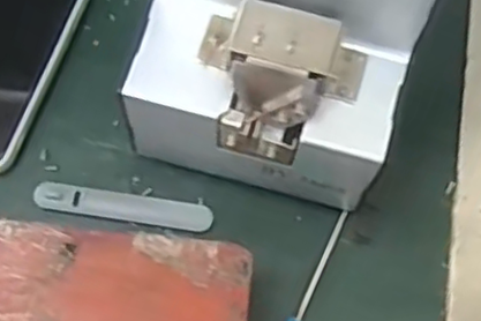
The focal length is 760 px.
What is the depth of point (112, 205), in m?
0.402
